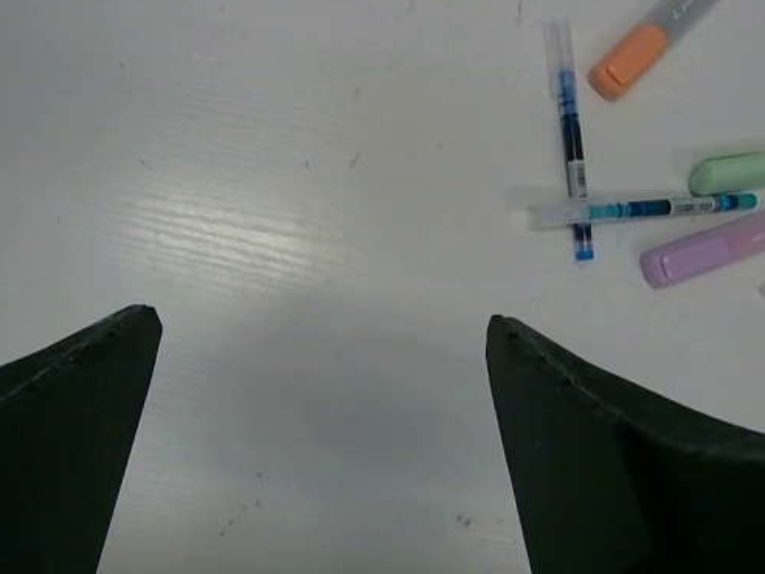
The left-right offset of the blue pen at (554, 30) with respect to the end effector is 0.129 m to the right.
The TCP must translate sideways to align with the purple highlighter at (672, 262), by 0.193 m to the right.
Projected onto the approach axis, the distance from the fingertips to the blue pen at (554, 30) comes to 0.251 m.
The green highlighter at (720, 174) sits 0.305 m from the gripper's fingertips.
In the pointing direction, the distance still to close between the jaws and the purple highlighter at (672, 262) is 0.137 m.
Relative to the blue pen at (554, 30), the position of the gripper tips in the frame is lower.
